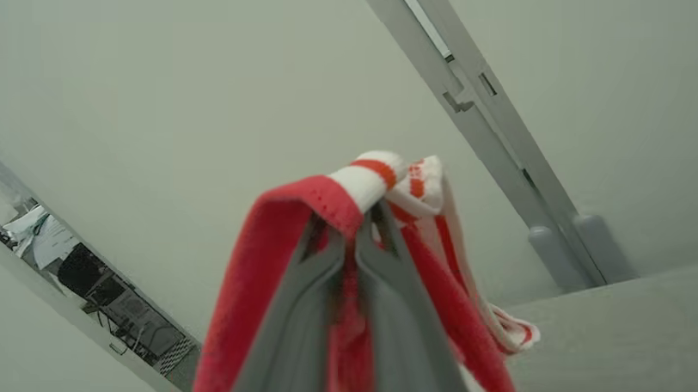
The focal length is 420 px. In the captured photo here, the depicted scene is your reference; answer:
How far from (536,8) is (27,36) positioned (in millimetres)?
864

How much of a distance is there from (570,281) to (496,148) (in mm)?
258

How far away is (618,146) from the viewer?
1.784ft

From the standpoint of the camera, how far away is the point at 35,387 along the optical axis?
0.788m

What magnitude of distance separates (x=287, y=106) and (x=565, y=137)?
400 millimetres

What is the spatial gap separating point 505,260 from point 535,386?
36.9 centimetres

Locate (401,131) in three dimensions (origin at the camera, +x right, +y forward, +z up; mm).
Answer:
(77, 625, 96)

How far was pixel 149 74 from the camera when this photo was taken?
2.325 ft

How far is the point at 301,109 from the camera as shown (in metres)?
0.657

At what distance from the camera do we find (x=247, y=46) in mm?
626

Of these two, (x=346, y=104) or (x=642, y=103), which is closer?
(x=642, y=103)

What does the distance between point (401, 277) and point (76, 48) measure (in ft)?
2.831

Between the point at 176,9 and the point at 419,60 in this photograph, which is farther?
the point at 176,9

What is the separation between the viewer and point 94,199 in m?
0.946

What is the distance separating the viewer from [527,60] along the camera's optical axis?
1.700ft

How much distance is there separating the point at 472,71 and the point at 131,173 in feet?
2.282

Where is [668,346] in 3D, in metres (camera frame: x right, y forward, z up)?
(0.229, 0.311, -0.108)

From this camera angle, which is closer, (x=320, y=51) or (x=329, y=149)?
(x=320, y=51)

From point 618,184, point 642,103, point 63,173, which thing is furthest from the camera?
point 63,173

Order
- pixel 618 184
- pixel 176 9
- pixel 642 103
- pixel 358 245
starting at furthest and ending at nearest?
pixel 176 9
pixel 618 184
pixel 642 103
pixel 358 245

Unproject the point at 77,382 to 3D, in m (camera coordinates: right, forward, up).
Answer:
(-0.538, 0.841, -0.372)

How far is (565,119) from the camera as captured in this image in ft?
1.788

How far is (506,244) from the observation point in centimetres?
68.1
